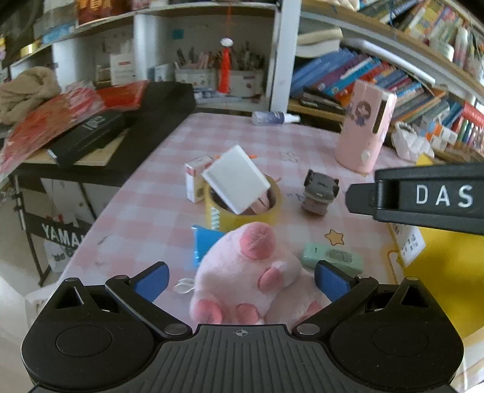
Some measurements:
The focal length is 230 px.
<question>If the arm drove the camera straight at either of the pink plush toy or the grey toy car at the same speed, which would leave more time to stop before impact?</question>
<answer>The grey toy car.</answer>
<question>Does `assert z(the pink plush toy) >= z(the grey toy car)` pass, with z the distance along the camera's optical axis?</question>
<answer>No.</answer>
